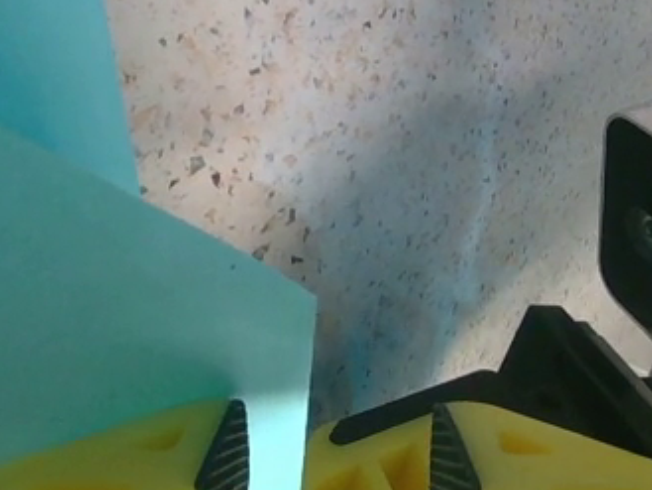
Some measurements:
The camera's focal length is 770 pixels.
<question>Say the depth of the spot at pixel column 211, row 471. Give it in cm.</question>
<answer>7.6 cm</answer>
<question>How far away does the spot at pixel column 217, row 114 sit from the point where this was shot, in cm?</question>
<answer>12.3 cm</answer>
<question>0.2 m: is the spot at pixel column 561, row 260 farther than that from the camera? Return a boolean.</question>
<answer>true</answer>
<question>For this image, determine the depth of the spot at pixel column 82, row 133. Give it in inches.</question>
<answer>4.0 in</answer>
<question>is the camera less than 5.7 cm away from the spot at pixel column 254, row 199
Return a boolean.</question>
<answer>false</answer>
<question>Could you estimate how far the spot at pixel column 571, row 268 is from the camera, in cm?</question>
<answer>31.9 cm</answer>
